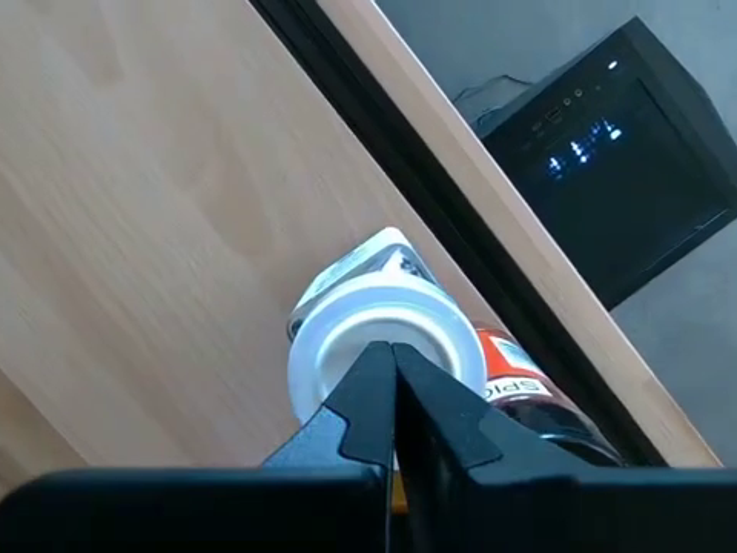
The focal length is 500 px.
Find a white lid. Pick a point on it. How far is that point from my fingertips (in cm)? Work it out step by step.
Where the fingertips would meet: at (394, 363), depth ~ 10.9 cm
White lid: at (386, 306), depth ~ 10.9 cm
Ahead = object depth - fingertip depth = 10.9 - 10.9 = 0.0 cm
Right of the fingertips ~ -0.2 cm
Down from the fingertips ~ -1.2 cm
Distance = sqrt(ahead**2 + right**2 + down**2) = sqrt(0.0**2 + (-0.2)**2 + (-1.2)**2) = 1.2 cm
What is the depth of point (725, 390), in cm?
104.9
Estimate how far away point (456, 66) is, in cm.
98.1
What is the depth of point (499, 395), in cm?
13.7
